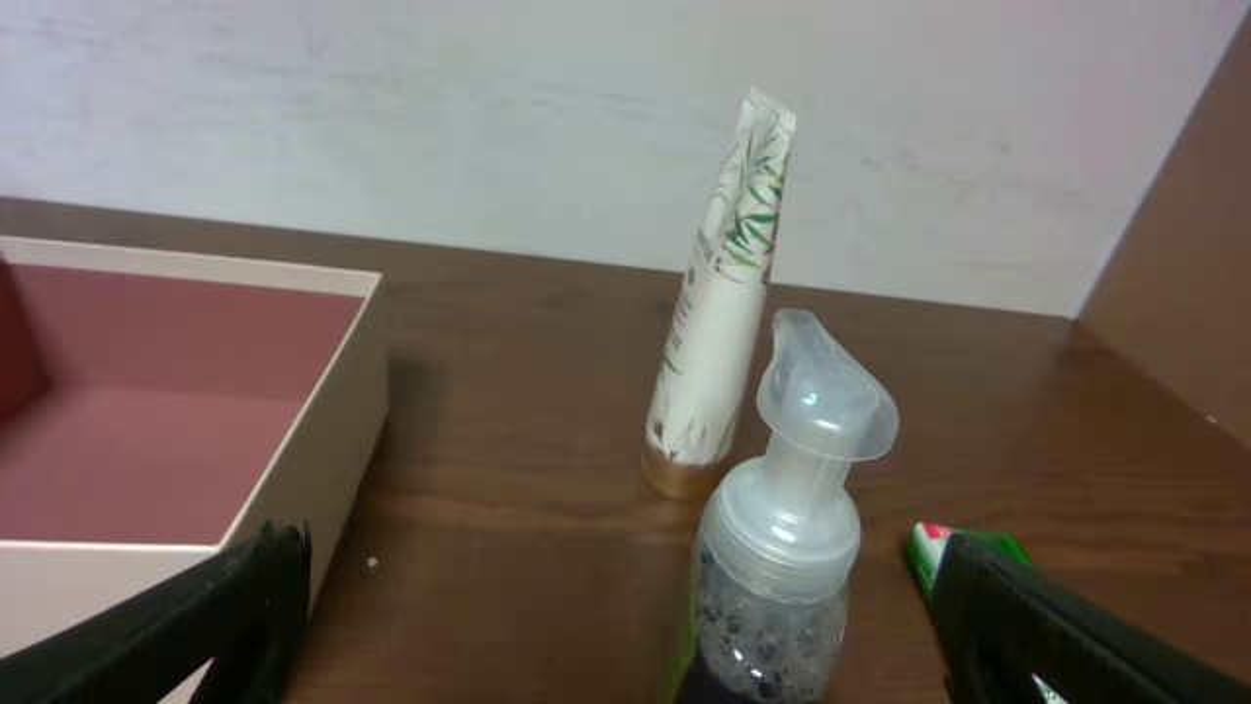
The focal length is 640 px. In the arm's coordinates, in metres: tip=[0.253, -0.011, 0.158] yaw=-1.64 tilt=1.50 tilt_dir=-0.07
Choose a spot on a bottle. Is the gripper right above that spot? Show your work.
Bottle: at (778, 527)
Going straight down, the gripper lands: below the image
Offset right in the image ≈ 0.046 m
Offset up in the image ≈ 0.057 m
Image right, in the arm's axes = (cos(yaw), sin(yaw)) = (cos(-1.64), sin(-1.64)) = (-0.069, -0.998)
Image up, in the arm's axes = (-sin(yaw), cos(yaw)) = (0.998, -0.069)
Move = offset right * image right + offset up * image up = 0.046 * (-0.069, -0.998) + 0.057 * (0.998, -0.069) = (0.054, -0.050) m
Goal = tip + move = (0.253, -0.011) + (0.054, -0.050) = (0.307, -0.061) m
Length of the move = sqrt(0.054^2 + (-0.050)^2) = 0.074 m
Lined up (within 0.02 m)? 0.074 >= 0.02, so no
